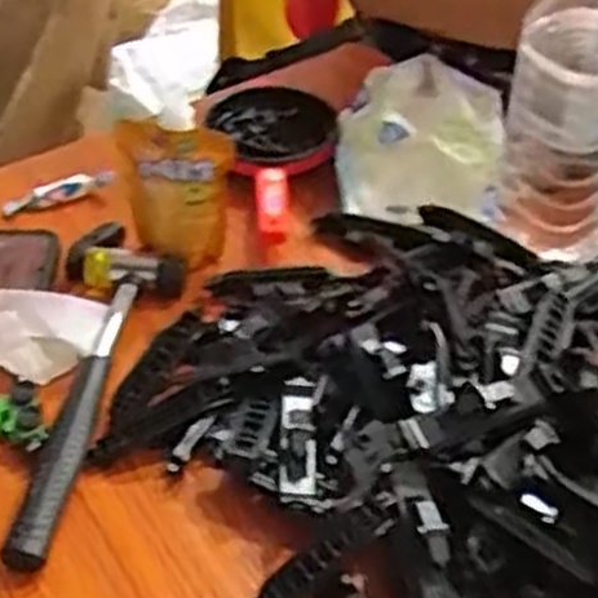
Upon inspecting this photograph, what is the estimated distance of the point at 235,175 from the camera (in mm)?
715

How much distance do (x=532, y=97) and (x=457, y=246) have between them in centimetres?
10.9

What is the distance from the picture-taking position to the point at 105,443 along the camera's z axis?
0.520 meters

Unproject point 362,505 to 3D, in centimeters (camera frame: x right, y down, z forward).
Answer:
(2.8, 9.4, 46.5)

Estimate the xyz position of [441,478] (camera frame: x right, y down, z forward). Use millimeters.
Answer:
(63, 80, 459)

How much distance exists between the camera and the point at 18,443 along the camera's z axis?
0.521 m

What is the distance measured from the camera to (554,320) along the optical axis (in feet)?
1.724

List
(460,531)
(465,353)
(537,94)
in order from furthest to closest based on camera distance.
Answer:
(537,94) > (465,353) > (460,531)

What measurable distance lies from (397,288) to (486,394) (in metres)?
0.109

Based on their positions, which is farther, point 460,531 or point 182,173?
point 182,173

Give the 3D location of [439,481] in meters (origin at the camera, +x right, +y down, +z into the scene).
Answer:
(0.062, 0.081, 0.458)

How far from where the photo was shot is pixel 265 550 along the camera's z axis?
490mm

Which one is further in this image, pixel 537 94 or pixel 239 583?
pixel 537 94

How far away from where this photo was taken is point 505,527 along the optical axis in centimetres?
44.7

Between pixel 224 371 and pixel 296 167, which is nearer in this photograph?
pixel 224 371

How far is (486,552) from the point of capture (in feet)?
1.467

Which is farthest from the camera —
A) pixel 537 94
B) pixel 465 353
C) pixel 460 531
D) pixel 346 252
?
pixel 346 252

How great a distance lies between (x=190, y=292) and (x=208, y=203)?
0.182 ft

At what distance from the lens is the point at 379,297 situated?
1.822 ft

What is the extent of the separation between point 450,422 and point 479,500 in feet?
0.125

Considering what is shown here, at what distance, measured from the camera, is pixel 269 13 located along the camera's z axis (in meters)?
1.217

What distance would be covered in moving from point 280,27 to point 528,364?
84.5cm

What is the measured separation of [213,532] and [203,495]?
0.022m
